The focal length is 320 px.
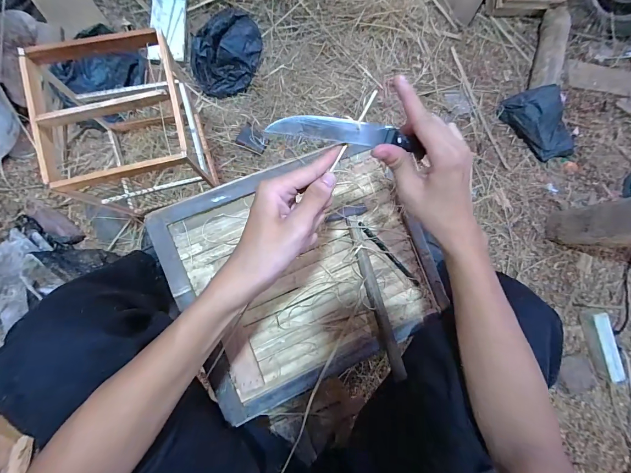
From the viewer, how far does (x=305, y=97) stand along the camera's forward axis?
0.915 metres

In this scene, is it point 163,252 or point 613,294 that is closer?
point 163,252

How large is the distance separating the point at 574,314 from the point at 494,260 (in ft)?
0.824

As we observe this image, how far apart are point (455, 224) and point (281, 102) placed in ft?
2.436

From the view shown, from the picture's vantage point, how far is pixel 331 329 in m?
0.502

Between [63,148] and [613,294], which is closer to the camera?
[63,148]

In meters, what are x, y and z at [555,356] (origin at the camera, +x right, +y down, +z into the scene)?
(0.281, 0.140, 0.370)

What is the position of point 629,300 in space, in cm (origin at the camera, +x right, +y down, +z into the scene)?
(89.9, 18.3, 90.5)

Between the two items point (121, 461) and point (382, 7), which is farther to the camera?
point (382, 7)

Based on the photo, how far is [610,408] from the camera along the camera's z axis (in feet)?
2.785

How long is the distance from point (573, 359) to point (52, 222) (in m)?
1.349

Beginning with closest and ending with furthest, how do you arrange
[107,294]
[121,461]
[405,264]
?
[121,461], [107,294], [405,264]

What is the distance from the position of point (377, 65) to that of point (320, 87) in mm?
194

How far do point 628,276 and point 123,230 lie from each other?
4.539 feet

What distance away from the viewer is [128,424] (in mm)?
245

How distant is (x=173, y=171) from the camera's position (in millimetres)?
811

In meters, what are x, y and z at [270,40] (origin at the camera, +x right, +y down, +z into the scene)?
(-0.128, -0.558, 0.901)

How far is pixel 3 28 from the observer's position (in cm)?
75.8

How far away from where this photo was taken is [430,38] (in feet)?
3.235

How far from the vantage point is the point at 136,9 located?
88.0cm

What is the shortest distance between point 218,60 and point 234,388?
798mm

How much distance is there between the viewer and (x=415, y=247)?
0.533 meters

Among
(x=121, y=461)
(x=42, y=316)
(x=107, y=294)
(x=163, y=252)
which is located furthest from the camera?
(x=163, y=252)
